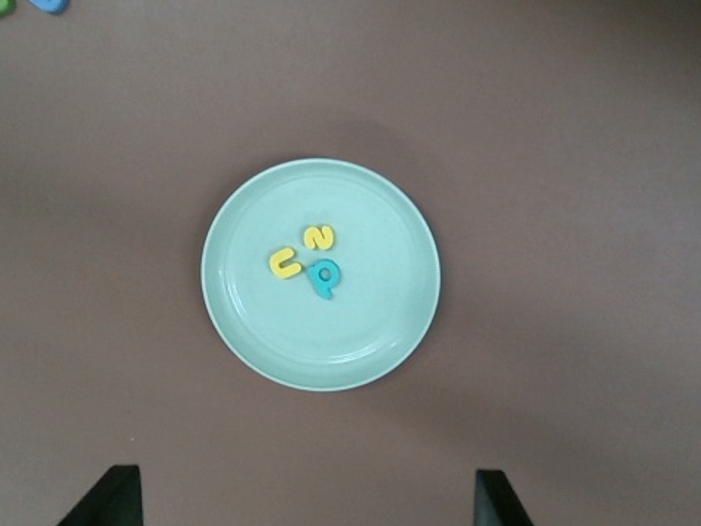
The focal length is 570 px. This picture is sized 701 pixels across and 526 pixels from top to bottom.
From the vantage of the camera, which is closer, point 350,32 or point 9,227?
point 350,32

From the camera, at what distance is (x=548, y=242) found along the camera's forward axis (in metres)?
0.482

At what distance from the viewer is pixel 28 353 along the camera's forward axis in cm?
52.7

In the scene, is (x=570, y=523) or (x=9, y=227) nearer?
(x=9, y=227)

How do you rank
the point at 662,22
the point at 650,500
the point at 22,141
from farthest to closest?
the point at 650,500 → the point at 22,141 → the point at 662,22

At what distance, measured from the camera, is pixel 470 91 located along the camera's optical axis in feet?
1.509

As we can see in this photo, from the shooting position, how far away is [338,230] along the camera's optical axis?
1.585ft

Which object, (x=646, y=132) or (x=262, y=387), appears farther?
(x=262, y=387)

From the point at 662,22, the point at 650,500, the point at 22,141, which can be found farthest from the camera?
the point at 650,500

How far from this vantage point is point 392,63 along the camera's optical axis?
458mm

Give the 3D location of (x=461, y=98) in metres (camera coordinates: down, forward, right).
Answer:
(-0.133, 0.461, 0.090)

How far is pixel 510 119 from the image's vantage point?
463 millimetres

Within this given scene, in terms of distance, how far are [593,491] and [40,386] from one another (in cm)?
53.5

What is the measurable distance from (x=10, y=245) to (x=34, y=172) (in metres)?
0.072

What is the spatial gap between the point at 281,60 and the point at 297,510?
415mm

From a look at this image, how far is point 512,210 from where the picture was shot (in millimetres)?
478

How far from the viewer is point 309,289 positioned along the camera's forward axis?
1.624 ft

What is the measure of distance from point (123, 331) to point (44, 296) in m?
0.078

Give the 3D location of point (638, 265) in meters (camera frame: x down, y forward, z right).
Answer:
(0.003, 0.483, 0.247)

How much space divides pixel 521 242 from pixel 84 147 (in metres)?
0.382

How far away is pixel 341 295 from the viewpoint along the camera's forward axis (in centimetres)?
49.5

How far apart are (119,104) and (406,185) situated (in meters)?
0.250

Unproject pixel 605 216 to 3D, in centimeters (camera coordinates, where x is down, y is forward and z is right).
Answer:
(-3.9, 47.5, 21.4)
